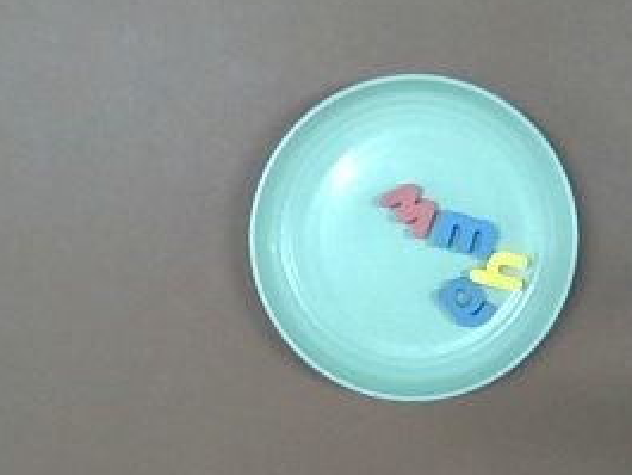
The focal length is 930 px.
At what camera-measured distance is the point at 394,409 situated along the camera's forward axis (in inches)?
23.48

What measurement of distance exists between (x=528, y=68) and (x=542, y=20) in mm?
30

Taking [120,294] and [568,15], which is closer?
[568,15]

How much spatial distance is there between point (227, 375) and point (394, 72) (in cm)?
22.2

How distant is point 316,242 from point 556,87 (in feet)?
0.59

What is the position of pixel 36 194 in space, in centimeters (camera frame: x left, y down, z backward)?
(17.9, -2.7, -60.6)

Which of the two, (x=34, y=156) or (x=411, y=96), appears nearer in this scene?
(x=411, y=96)

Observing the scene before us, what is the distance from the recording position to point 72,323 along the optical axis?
611 mm

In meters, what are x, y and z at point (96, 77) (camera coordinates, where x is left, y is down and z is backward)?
(0.139, -0.101, -0.598)

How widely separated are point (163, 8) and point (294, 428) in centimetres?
28.1

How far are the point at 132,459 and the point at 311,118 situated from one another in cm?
25.4

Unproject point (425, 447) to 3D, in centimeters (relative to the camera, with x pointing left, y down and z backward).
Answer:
(-7.2, 13.7, -59.7)

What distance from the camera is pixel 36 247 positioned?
609mm

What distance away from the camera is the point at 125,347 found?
609 millimetres

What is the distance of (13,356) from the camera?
61.6 centimetres

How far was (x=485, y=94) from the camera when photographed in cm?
54.8

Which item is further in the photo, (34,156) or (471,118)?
(34,156)

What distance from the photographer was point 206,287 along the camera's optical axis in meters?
0.60

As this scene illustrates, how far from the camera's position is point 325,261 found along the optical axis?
0.59 m

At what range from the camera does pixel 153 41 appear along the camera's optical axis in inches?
23.34

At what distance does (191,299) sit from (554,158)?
0.24 m
